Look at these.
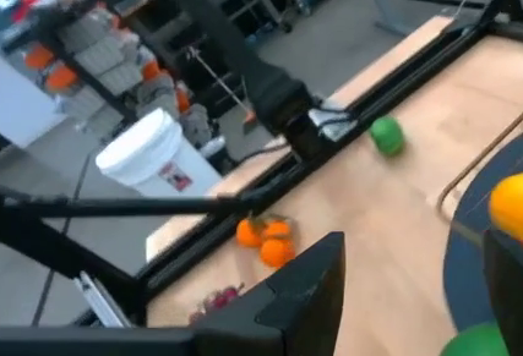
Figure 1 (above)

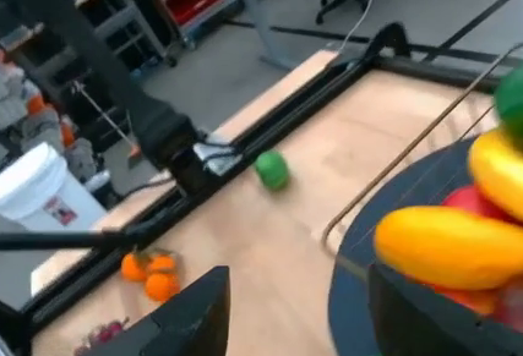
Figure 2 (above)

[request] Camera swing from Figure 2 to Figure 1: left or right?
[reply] left
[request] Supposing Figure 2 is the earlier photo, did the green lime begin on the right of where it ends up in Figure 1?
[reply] no
